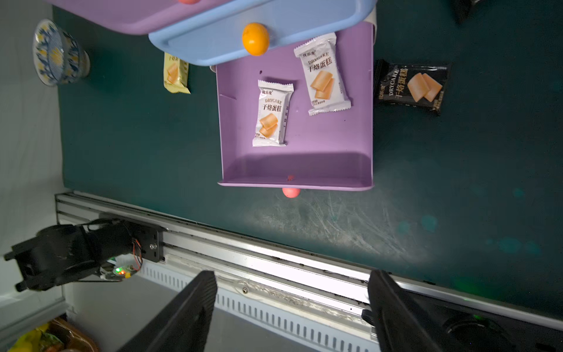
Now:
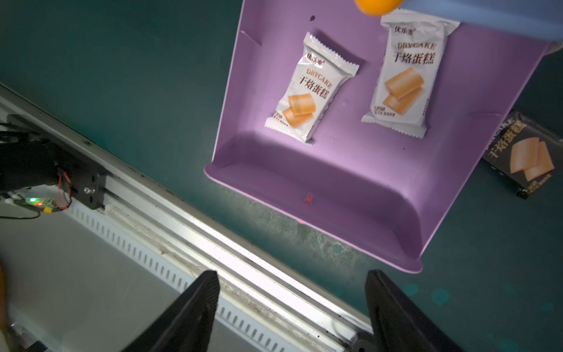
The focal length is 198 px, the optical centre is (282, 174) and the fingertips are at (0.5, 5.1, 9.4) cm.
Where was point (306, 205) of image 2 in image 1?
[290, 181]
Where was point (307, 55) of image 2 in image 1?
[262, 92]
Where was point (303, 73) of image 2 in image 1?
[263, 103]
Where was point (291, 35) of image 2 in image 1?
[252, 88]
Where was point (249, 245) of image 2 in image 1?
[270, 245]
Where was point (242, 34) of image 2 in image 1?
[221, 96]
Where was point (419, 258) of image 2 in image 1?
[372, 182]
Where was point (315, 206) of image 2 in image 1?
[297, 180]
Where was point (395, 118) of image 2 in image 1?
[326, 103]
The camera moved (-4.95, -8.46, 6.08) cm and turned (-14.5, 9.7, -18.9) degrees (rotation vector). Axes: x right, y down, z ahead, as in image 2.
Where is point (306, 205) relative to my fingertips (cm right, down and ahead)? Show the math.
Same point in image 1: (290, 181)
Lens distortion: small
With the camera's turn undone = (290, 181) rotated by (14.5, -9.7, 18.9) degrees = (262, 128)
Disparity in y = 128 - 205 = -77 px
Pixels from centre = 128 - 174 = -46 px
Depth = (focal length * move down - pixels from centre * move ahead) / disparity = (198 * (-8.46) - (-46) * 6.08) / (-77) = (-1675.08 - (-279.68)) / (-77) = -1395.4 / (-77) = 18.1 cm
Right of the camera: about 2.2 cm
Down from the camera: about 2.6 cm
From the fingertips = (right, down, depth) - fingertips = (2.2, 2.6, 18.1) - (0.5, 5.1, 9.4) = (1.7, -2.5, 8.7) cm
Between the fingers? no
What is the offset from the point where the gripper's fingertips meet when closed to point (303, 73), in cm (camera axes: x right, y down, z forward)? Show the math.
Same point in image 1: (263, 103)
Lens distortion: small
With the camera's turn undone = (263, 103) rotated by (14.5, -9.7, 18.9) degrees = (261, 29)
Disparity in y = 29 - 73 = -44 px
Pixels from centre = 29 - 174 = -145 px
Depth = (focal length * move down - pixels from centre * move ahead) / disparity = (198 * (-8.46) - (-145) * 6.08) / (-44) = (-1675.08 - (-881.6)) / (-44) = -793.48 / (-44) = 18.0 cm
Right of the camera: about 1.8 cm
Down from the camera: about -8.7 cm
From the fingertips = (right, down, depth) - fingertips = (1.8, -8.7, 18.0) - (0.5, 5.1, 9.4) = (1.3, -13.8, 8.6) cm
Between the fingers? no
